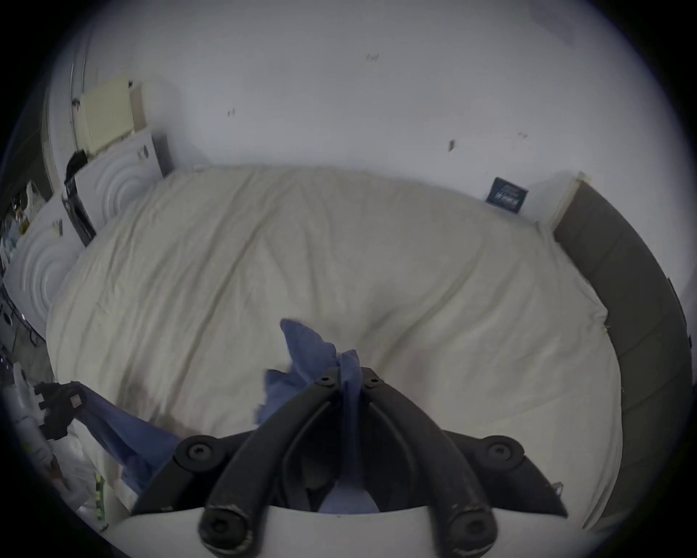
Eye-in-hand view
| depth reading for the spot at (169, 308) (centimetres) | 28.8 |
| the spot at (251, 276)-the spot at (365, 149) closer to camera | spot at (251, 276) |
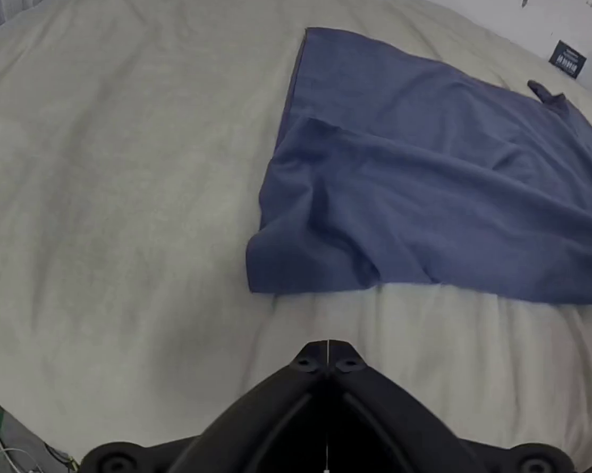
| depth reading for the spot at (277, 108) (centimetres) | 24.8 |
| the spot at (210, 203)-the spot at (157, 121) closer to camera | spot at (210, 203) |
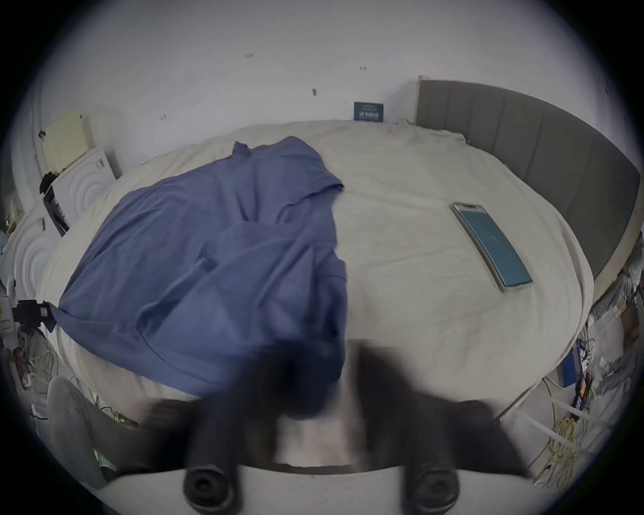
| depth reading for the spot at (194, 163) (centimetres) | 44.9 |
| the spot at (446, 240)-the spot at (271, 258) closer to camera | spot at (271, 258) |
